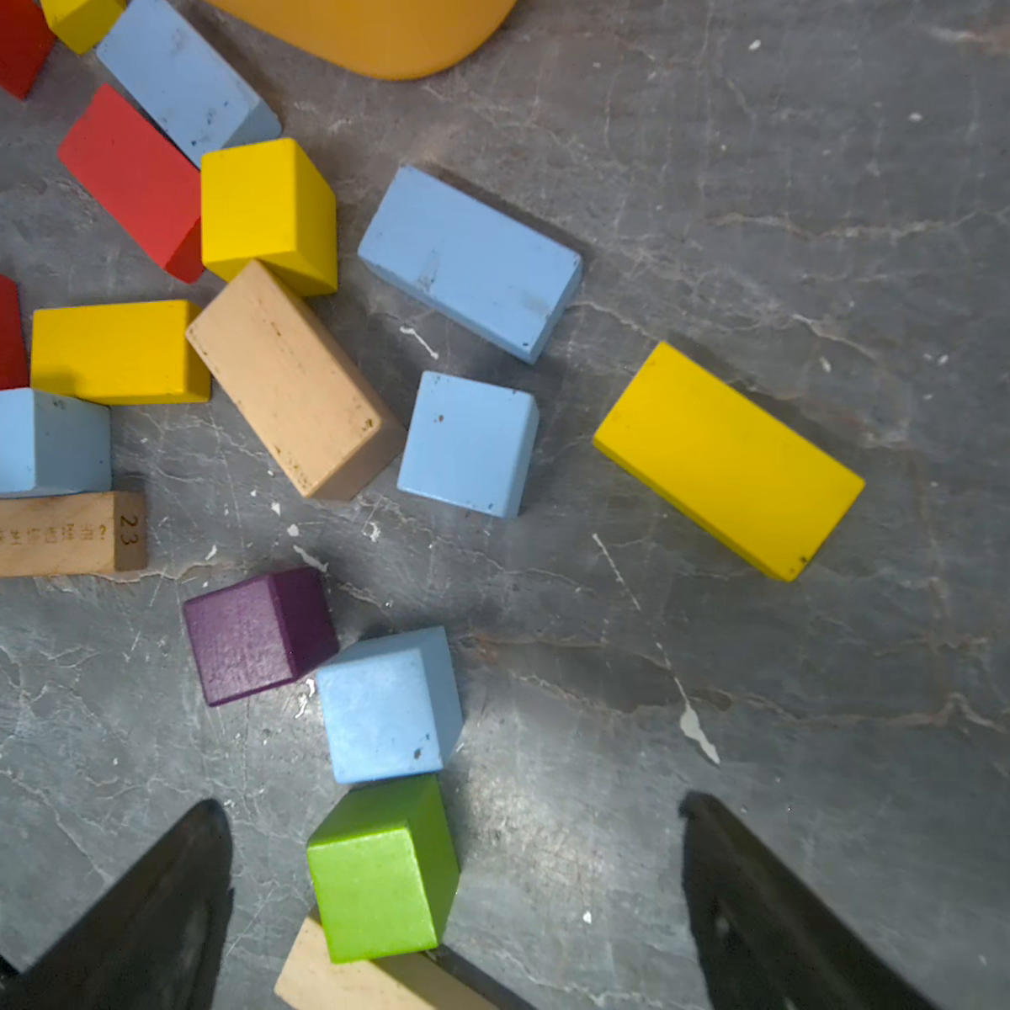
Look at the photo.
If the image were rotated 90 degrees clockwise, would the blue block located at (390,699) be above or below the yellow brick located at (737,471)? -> above
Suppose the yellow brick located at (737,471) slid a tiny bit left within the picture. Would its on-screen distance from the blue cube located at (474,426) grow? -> no
